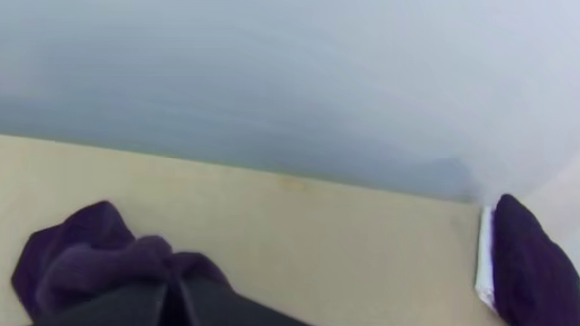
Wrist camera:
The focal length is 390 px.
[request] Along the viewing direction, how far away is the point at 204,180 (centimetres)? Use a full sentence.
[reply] The camera is separated from the point at 204,180 by 39.3 centimetres.
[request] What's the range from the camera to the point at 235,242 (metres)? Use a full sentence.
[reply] The point at 235,242 is at a depth of 0.369 metres.
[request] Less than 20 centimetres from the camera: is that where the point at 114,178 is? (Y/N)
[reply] N
